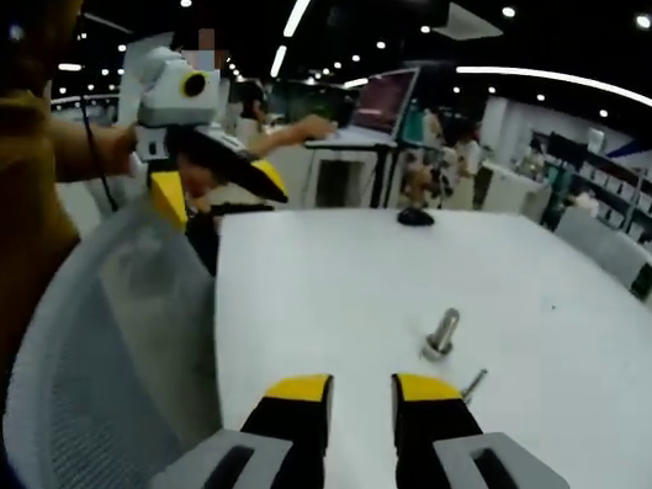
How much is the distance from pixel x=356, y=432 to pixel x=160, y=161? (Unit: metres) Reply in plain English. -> The estimated distance from pixel x=160, y=161 to pixel x=356, y=432 is 0.3 m.
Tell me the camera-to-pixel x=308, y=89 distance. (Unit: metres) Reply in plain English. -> Pixel x=308, y=89 sits 3.9 m from the camera.
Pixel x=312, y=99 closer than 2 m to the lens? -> nope
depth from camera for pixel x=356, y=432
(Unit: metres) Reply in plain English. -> The depth of pixel x=356, y=432 is 0.2 m.
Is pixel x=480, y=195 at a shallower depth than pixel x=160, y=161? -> nope
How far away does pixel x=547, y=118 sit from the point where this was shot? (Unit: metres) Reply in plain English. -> Relative to the camera, pixel x=547, y=118 sits at a depth of 2.6 m.
